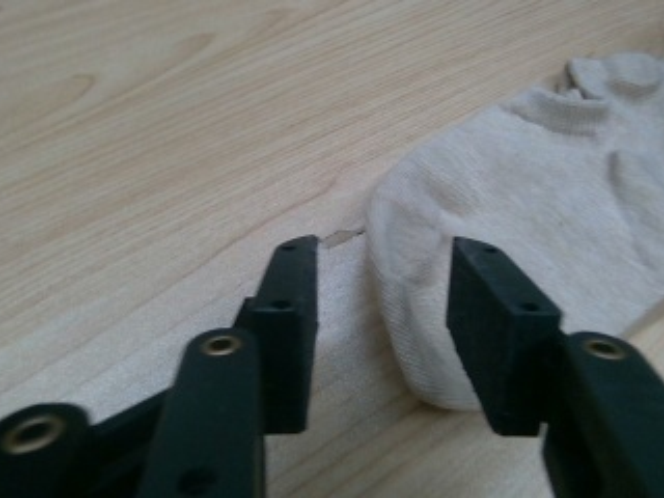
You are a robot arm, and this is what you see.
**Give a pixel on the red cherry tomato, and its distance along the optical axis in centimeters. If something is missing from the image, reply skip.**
skip

**Quick check: how far is pixel column 92, row 108 from pixel column 245, row 463?**
The real-world distance between pixel column 92, row 108 and pixel column 245, row 463 is approximately 15.8 centimeters.

**Depth of pixel column 303, row 148 from the viewer?**
The distance from the camera to pixel column 303, row 148 is 15.9 centimeters.

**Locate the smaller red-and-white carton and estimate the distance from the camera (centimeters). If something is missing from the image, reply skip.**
skip

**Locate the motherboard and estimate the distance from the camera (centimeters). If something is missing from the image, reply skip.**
skip

